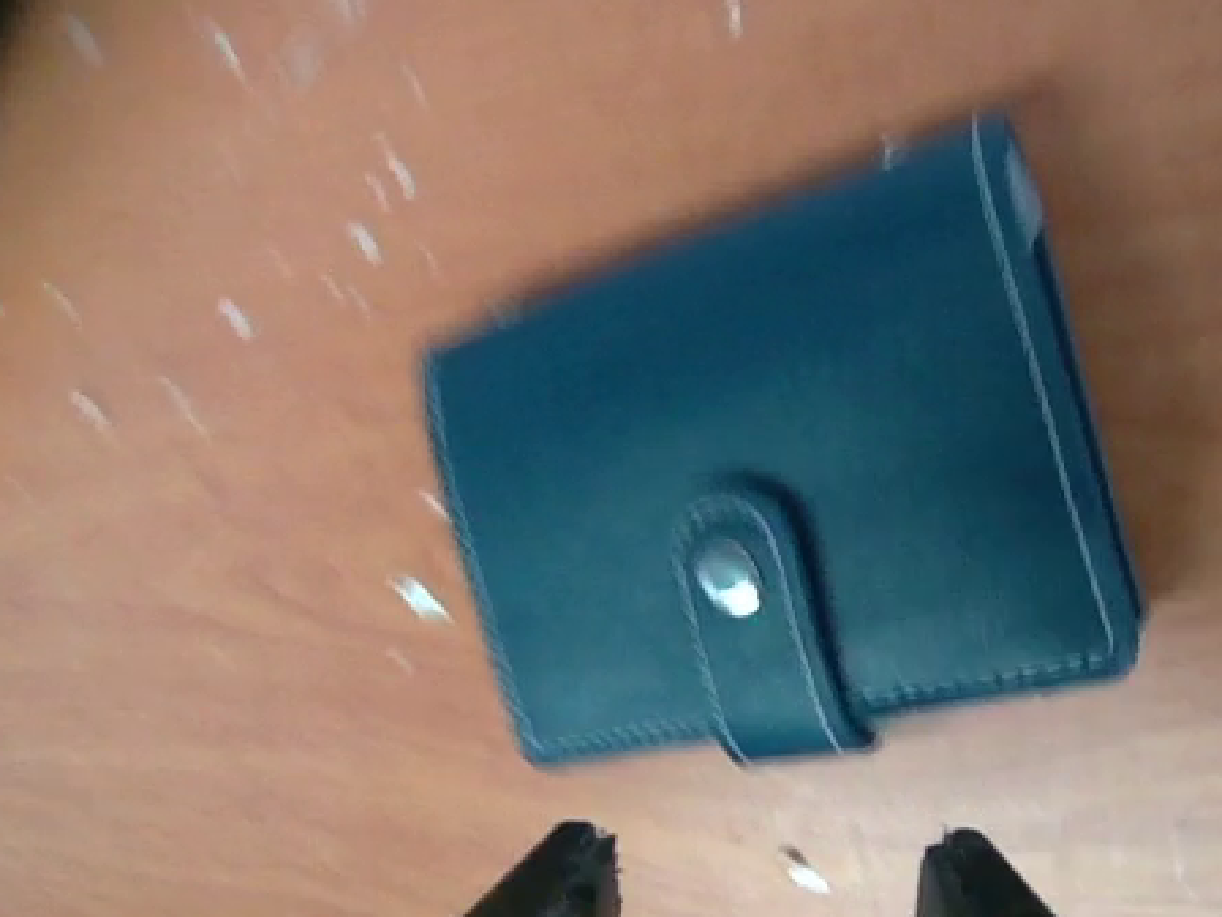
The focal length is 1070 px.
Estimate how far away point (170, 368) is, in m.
0.24
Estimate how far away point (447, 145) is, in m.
0.20
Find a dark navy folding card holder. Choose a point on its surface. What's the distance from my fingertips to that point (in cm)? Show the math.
Where the fingertips would meet: at (780, 869), depth ≈ 9.6 cm
Dark navy folding card holder: at (779, 485), depth ≈ 15.2 cm
Ahead = object depth - fingertip depth = 15.2 - 9.6 = 5.6 cm
Right of the fingertips ≈ 0.1 cm
Down from the fingertips ≈ -3.6 cm
Distance = √(ahead² + right² + down²) = √(5.6² + 0.1² + (-3.6)²) = 6.7 cm
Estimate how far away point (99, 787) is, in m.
0.27
